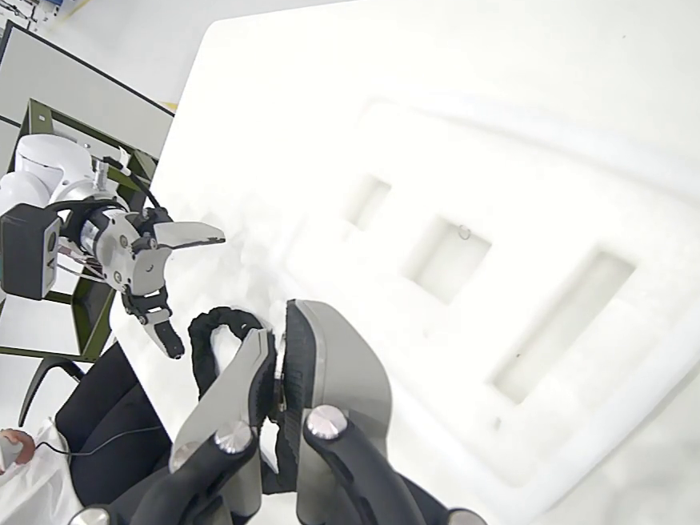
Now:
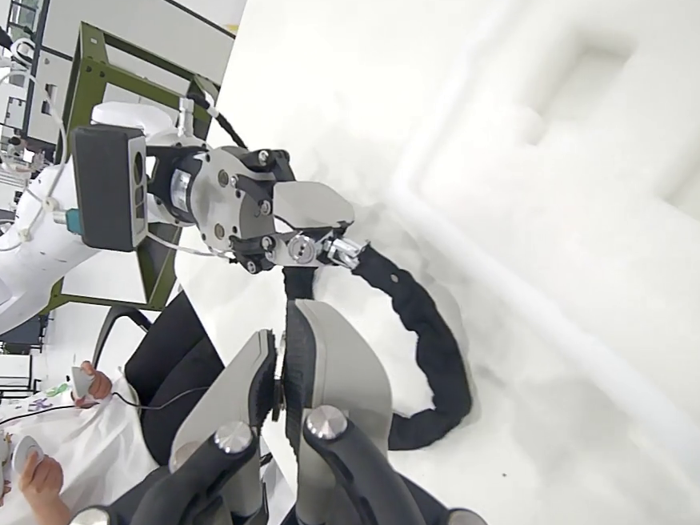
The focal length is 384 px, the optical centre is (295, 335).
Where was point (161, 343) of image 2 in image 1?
[93, 392]
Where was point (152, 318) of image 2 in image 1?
[85, 368]
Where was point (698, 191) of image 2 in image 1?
[425, 274]
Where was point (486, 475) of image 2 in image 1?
hidden
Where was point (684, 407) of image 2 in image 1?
[422, 397]
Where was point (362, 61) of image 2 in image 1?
[261, 170]
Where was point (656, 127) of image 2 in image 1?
[406, 237]
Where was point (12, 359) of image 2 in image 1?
out of view
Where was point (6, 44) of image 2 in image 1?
out of view
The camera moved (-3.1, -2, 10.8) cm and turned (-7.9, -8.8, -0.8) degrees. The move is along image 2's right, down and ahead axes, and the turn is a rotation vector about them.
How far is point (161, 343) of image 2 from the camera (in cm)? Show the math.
In image 1: (93, 392)
Lens distortion: small
With the camera's turn undone = (93, 392) rotated by (7.9, 8.8, 0.8) degrees = (164, 334)
Shift in y = 334 - 343 = -9 px, too small to triangulate
Estimated depth ≈ 87.2 cm
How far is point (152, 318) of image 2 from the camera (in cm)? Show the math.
In image 1: (85, 368)
Lens distortion: small
With the camera's turn undone = (85, 368) rotated by (7.9, 8.8, 0.8) degrees = (156, 312)
Shift in y = 312 - 318 = -6 px, too small to triangulate
Estimated depth ≈ 132.8 cm
